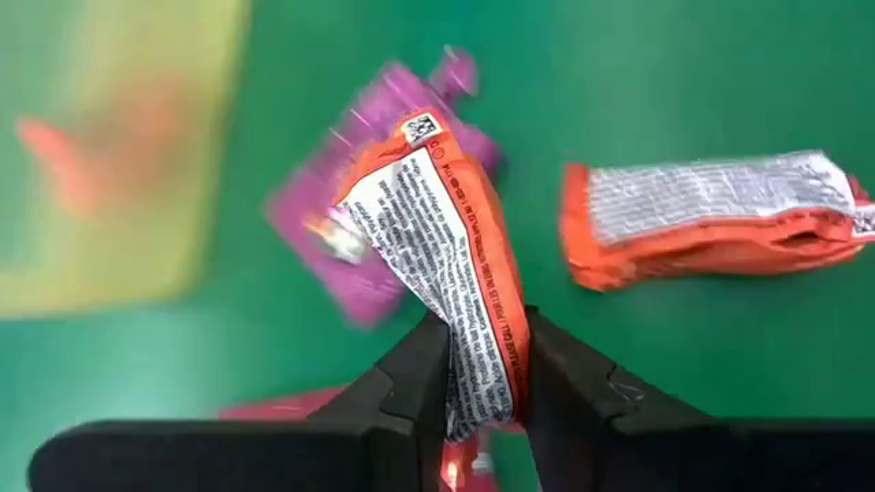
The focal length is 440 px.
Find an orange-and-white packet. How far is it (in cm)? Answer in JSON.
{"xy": [758, 216], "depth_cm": 11.5}
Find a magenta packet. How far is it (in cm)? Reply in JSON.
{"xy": [362, 284], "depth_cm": 15.6}
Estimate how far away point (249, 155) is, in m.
0.193
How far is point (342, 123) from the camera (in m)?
0.180
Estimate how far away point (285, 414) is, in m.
0.165
